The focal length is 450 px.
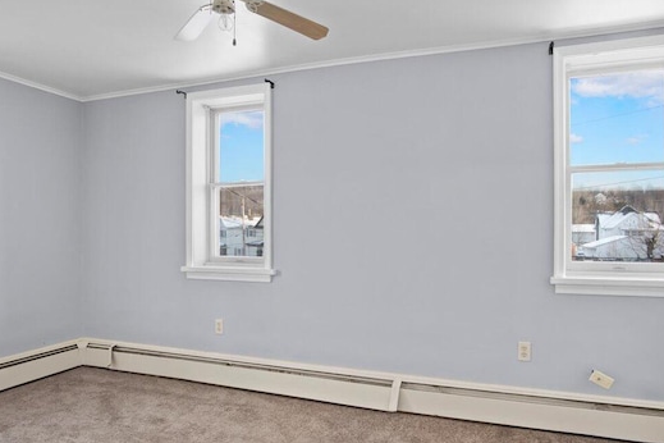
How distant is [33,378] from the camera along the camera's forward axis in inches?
152

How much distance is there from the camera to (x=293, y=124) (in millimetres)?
3496

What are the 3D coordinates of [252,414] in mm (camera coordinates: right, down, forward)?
(-525, 1289, 3056)

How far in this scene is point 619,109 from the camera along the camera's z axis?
2.77 m

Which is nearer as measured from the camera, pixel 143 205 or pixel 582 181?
pixel 582 181

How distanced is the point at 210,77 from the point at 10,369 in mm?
2777

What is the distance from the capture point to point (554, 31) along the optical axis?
2.71 meters

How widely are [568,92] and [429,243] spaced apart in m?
1.34

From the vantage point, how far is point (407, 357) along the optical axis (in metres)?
3.10

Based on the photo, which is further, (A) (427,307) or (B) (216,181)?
(B) (216,181)

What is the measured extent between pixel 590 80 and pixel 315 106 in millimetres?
1889

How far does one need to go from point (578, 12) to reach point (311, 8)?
4.91 feet

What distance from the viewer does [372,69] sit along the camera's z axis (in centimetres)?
324

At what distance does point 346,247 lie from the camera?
330 cm

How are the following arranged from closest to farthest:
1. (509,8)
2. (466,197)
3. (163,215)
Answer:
(509,8) → (466,197) → (163,215)

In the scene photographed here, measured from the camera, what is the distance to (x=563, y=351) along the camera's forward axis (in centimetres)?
273

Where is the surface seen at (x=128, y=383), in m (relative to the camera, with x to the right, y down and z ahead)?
(-1.62, 1.30, 3.73)

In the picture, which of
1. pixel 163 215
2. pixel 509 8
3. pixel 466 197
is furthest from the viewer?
pixel 163 215

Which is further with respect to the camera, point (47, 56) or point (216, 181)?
point (216, 181)

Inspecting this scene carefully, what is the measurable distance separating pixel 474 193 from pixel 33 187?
142 inches

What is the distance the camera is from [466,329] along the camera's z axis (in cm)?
295

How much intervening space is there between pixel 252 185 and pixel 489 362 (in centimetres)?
227

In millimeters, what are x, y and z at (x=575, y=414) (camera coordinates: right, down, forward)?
(1468, 1162, 2624)
